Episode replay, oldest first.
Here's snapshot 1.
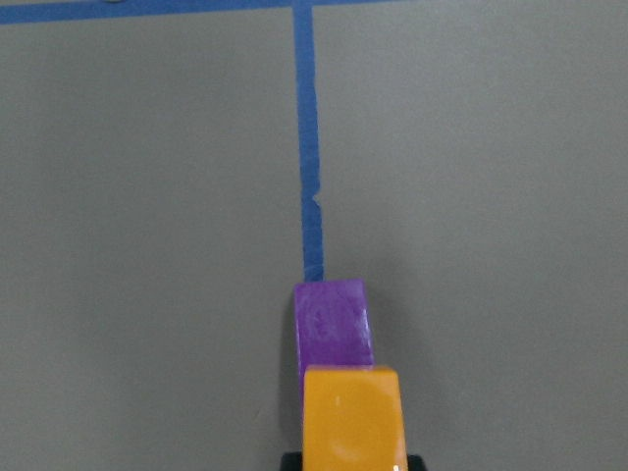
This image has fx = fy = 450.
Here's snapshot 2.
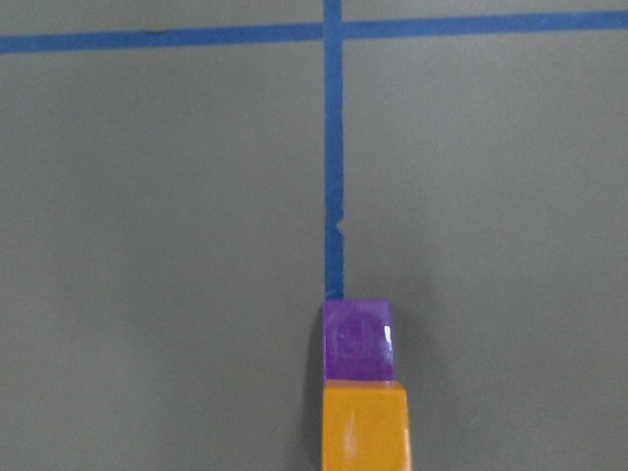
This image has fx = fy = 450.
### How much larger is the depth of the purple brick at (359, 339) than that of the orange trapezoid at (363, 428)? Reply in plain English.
The gap is 1.3in.

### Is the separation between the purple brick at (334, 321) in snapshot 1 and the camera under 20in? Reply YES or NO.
YES

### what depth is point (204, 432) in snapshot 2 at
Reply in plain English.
Roughly 8.9in from the viewpoint.

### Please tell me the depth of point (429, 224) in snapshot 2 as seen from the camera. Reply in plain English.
It's 9.0in away.

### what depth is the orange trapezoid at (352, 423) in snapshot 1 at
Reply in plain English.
Maybe 5.5in.

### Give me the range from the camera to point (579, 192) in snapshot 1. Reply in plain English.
Approximately 8.7in.

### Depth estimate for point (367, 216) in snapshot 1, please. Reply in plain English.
It's 8.7in away.

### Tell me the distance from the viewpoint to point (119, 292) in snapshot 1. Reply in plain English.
Close to 8.6in.

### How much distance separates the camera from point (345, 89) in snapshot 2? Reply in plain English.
It's 9.4in away.

